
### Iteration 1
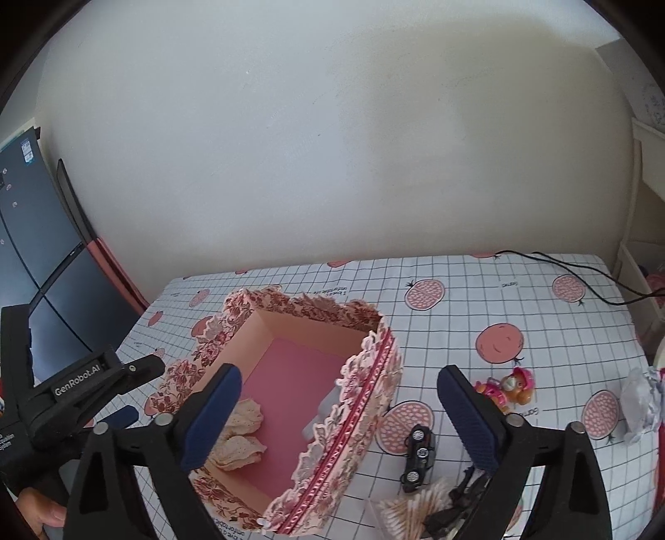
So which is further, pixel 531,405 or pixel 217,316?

pixel 217,316

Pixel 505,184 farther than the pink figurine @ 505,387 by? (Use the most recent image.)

13.0 cm


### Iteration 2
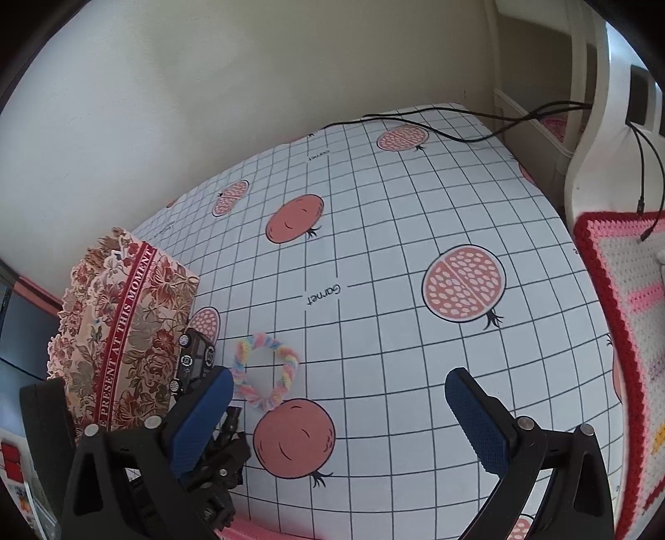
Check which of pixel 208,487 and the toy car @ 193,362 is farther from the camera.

the toy car @ 193,362

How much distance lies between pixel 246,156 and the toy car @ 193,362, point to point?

40.0 cm


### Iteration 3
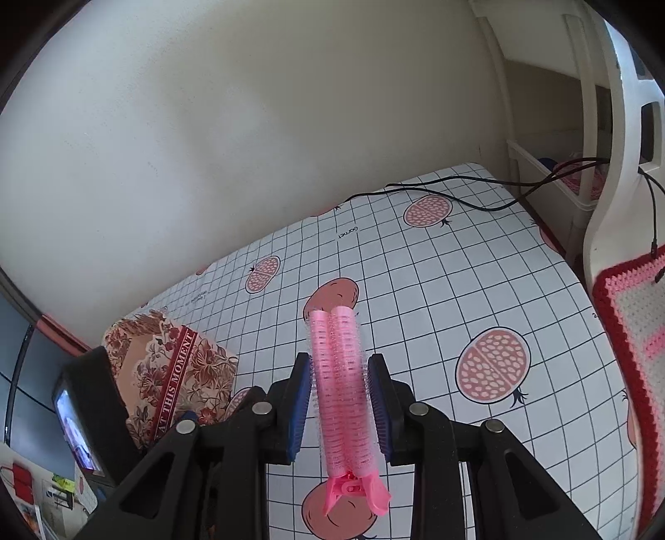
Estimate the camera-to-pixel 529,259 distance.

20.9 cm

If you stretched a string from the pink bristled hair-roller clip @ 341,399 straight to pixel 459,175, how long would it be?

36.4 cm

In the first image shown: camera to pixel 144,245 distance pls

89.8 cm

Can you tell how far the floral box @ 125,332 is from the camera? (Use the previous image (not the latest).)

17.9 cm

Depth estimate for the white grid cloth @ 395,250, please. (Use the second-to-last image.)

21.0 cm

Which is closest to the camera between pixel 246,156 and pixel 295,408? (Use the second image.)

pixel 295,408

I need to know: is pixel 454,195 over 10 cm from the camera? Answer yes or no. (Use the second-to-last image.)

yes

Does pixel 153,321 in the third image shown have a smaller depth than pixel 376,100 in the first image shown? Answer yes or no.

yes

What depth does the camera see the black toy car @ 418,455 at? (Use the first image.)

20.2 cm

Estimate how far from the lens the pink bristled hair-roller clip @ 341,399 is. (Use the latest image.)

11.1 cm

